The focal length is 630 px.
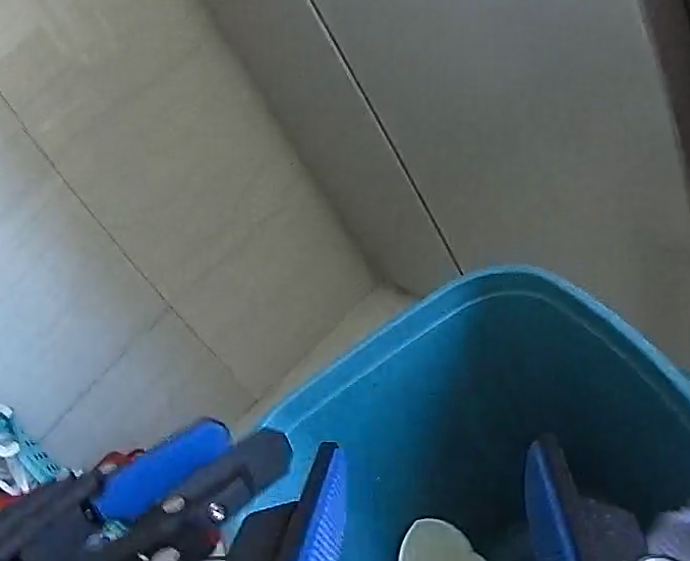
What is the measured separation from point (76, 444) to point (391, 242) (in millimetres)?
766

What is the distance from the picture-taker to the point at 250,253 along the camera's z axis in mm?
1311

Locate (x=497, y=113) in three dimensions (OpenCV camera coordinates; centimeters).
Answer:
(17.5, -19.8, 70.6)

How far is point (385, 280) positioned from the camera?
1426 millimetres

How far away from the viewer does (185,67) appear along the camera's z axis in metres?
1.14

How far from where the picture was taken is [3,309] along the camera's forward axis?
105.7cm

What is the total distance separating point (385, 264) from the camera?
135.2 centimetres

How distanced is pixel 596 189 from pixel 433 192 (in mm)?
345

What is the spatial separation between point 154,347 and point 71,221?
310 millimetres

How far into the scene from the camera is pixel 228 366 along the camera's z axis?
1.34 meters

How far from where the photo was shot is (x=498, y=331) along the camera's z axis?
0.32 meters

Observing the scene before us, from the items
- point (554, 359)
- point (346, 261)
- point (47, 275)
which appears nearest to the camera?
point (554, 359)

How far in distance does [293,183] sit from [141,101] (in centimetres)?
37.2

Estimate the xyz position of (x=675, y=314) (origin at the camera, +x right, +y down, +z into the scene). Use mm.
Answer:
(401, 39, 693)

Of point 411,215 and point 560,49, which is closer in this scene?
point 560,49

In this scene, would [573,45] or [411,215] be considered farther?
[411,215]

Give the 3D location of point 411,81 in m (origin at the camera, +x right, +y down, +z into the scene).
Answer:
(0.083, -0.262, 0.800)

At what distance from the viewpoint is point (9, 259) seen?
104.3cm

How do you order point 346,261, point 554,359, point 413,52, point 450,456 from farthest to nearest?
point 346,261, point 413,52, point 450,456, point 554,359

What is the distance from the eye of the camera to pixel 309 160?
126.3 centimetres

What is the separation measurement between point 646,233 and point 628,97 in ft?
0.58

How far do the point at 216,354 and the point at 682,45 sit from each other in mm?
1082
